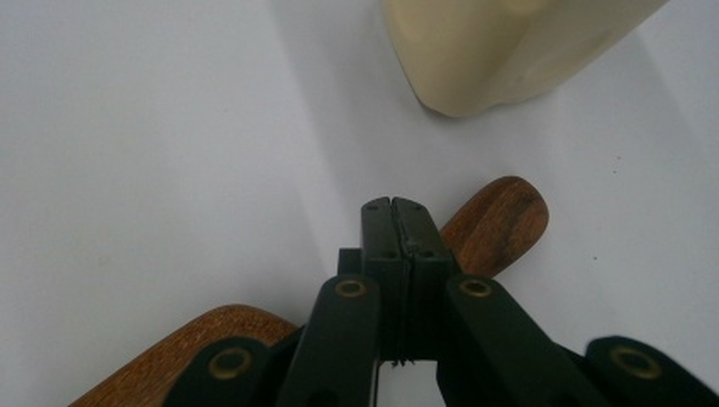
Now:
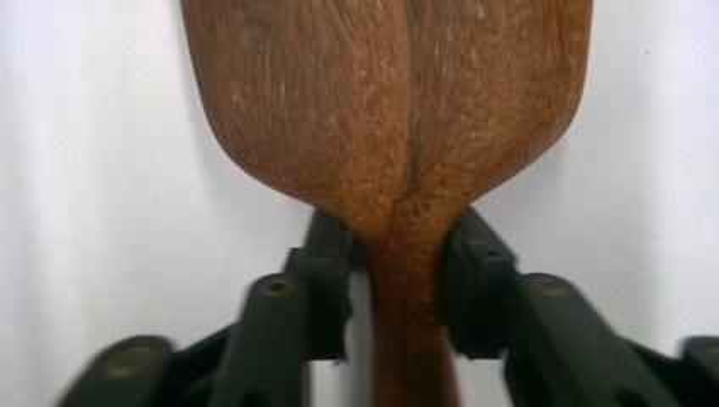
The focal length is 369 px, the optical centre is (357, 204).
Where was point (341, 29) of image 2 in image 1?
out of view
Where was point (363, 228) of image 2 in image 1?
moved
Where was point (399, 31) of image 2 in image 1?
out of view
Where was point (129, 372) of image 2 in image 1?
on the gripper
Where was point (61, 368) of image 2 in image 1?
out of view
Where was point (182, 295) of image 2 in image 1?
out of view
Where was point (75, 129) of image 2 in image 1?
out of view
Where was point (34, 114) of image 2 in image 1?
out of view
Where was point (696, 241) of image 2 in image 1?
out of view
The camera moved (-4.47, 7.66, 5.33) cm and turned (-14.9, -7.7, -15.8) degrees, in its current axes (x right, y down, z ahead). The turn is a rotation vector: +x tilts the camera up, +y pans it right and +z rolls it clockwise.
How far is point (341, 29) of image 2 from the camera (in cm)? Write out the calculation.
Match in image 1: out of view, so can't triangulate
Estimated depth ≈ 6.6 cm
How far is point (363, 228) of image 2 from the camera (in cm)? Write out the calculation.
Match in image 1: it moved, so can't triangulate
Estimated depth ≈ 7.8 cm
